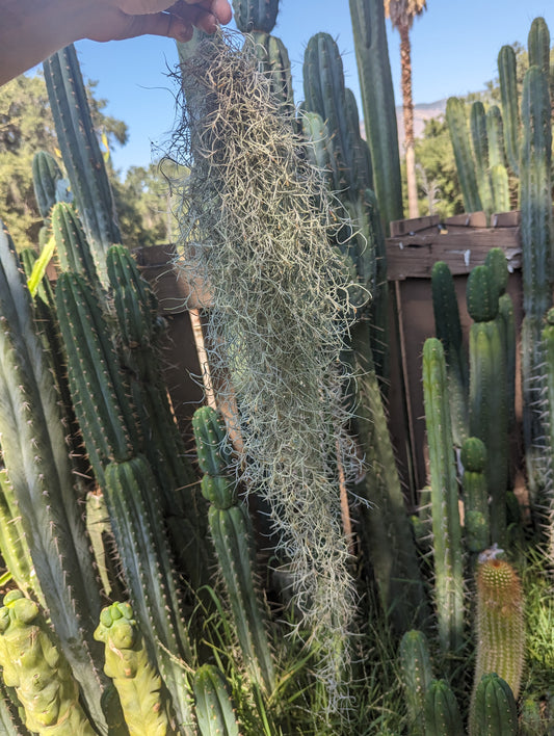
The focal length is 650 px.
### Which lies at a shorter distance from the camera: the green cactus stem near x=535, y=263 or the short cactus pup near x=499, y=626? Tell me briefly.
The short cactus pup, it seems.

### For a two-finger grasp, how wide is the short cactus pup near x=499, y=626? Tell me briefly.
Around 0.11 metres across.

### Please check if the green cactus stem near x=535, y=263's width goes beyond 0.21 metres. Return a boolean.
False

